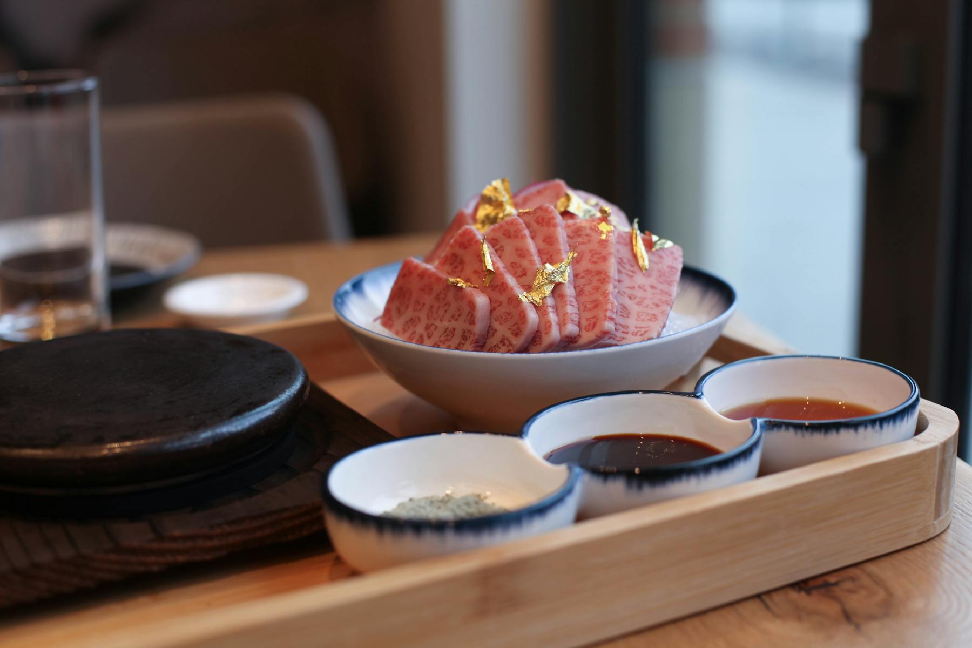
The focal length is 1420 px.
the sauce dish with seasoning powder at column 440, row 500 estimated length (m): 0.078
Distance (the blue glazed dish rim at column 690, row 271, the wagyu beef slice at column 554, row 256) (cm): 9.3
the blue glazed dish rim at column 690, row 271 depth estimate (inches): 22.7
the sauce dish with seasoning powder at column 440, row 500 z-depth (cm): 42.9
